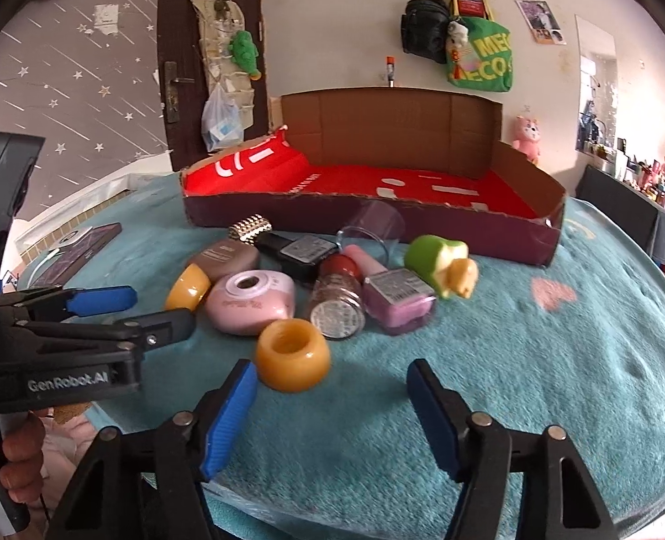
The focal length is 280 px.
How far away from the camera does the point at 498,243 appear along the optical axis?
19.6 centimetres

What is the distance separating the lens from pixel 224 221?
267mm

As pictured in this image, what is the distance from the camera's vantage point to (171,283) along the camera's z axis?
7.78 inches

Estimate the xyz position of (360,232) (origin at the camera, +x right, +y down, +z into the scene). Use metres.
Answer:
(0.019, -0.026, 0.192)

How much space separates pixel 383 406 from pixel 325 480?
4.2 cm

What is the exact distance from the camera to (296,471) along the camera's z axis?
86 millimetres

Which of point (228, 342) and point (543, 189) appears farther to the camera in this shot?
point (543, 189)

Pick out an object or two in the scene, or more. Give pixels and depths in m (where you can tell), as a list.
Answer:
- orange ring [292,354]
- green toy [438,260]: 0.152 m
- teal star-patterned blanket [536,363]: 0.119 m

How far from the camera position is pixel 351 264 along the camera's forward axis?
170 mm

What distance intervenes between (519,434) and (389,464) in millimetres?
50

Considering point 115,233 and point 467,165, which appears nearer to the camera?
point 115,233

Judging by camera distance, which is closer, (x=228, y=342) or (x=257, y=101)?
(x=228, y=342)

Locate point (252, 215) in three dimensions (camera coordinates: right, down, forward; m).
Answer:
(-0.074, -0.051, 0.251)

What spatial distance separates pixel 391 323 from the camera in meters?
0.142

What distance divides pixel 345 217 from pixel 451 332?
0.405 ft

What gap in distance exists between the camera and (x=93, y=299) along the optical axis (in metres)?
0.143

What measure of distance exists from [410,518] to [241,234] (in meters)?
0.218

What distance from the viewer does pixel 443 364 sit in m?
0.127
